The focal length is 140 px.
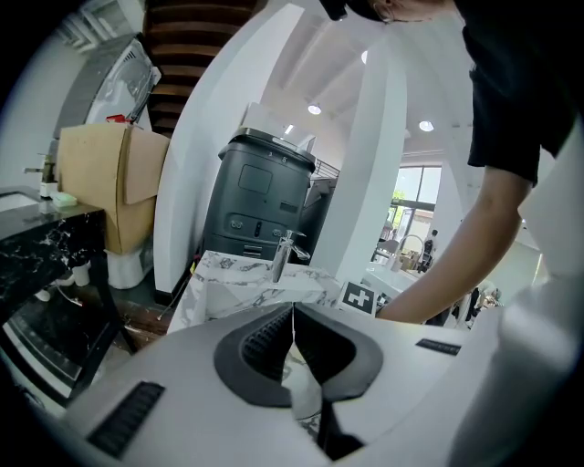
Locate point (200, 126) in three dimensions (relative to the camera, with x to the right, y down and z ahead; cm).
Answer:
(-42.7, -51.0, 47.5)

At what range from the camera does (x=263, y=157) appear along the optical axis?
2.100 ft

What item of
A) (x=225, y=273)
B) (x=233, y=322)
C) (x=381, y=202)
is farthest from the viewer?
(x=381, y=202)

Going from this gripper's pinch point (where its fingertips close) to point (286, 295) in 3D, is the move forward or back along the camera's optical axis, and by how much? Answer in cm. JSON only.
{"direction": "forward", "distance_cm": 29.9}

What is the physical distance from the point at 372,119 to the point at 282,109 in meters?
4.953

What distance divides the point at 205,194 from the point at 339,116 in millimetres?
5957

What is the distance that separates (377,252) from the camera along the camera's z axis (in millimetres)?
2739

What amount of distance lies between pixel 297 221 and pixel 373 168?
1.628ft

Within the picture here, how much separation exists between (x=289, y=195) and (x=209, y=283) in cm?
59.9

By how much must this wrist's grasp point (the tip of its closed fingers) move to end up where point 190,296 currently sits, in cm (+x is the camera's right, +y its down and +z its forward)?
(-18.7, 5.6, 9.0)

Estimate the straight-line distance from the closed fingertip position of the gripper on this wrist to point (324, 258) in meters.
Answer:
0.634

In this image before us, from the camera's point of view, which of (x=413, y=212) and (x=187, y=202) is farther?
(x=413, y=212)

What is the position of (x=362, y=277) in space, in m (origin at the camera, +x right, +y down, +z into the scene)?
(0.384, 0.231, 0.682)

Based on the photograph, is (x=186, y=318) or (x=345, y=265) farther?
(x=345, y=265)

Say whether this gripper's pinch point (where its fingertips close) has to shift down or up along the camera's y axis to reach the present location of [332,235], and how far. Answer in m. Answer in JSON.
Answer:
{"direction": "up", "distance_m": 0.050}

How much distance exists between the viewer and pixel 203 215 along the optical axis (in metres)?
1.026

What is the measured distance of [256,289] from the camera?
369 mm

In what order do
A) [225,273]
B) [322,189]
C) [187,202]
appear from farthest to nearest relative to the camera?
[322,189] > [187,202] > [225,273]

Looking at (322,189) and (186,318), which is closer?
(186,318)

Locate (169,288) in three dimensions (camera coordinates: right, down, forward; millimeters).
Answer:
(-657, 288, 569)

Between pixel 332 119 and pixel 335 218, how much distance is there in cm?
571.0

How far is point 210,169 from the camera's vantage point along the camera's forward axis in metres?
0.887

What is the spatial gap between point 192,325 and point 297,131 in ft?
18.826

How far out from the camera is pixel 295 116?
12.879 ft

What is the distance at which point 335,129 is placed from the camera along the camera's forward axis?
14.385ft

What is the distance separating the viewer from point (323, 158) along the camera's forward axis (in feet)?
16.135

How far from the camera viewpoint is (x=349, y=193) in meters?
0.631
